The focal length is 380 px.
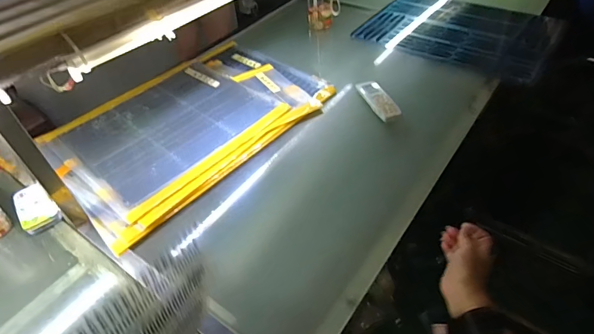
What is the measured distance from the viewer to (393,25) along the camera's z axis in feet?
3.858

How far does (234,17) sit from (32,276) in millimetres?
1994

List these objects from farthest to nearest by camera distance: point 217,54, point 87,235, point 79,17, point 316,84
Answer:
1. point 217,54
2. point 316,84
3. point 87,235
4. point 79,17

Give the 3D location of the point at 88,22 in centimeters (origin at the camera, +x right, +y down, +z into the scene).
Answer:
(-32.1, -22.3, 58.9)

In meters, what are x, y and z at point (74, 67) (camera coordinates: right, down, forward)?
(-0.342, -0.152, 0.585)

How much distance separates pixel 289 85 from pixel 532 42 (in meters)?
0.703

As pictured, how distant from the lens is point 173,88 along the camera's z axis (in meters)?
1.006

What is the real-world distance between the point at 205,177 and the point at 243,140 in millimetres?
124

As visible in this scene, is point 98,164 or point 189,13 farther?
point 98,164

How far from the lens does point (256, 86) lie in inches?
38.80

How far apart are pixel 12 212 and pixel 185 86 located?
0.487 m

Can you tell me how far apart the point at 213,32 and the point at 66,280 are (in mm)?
1357

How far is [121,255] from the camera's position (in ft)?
2.169

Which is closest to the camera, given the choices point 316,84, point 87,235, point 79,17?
point 79,17

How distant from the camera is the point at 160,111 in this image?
3.079ft

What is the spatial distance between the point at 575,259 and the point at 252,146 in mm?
1091

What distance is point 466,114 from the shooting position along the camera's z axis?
2.808 ft

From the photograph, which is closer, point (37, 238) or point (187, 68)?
point (37, 238)

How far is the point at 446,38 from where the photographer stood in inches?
45.41

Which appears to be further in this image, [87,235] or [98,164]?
[98,164]

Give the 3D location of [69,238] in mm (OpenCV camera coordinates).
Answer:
(-409, 129, 686)

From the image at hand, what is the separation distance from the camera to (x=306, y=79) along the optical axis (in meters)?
1.012

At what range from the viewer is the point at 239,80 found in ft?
3.322
